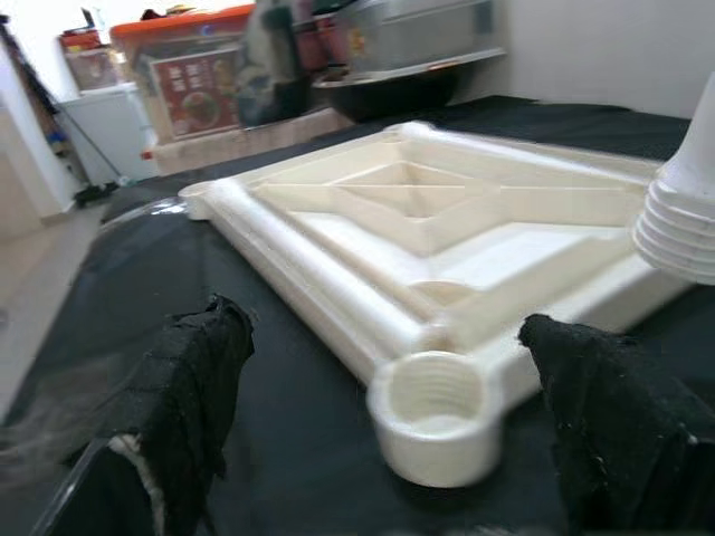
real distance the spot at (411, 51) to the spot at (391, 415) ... 80.9cm
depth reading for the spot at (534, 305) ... 23.2cm
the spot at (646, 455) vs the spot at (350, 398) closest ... the spot at (646, 455)
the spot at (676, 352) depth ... 22.8cm
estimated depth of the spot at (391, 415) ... 18.6cm
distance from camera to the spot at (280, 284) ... 35.8cm
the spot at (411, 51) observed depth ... 84.5cm
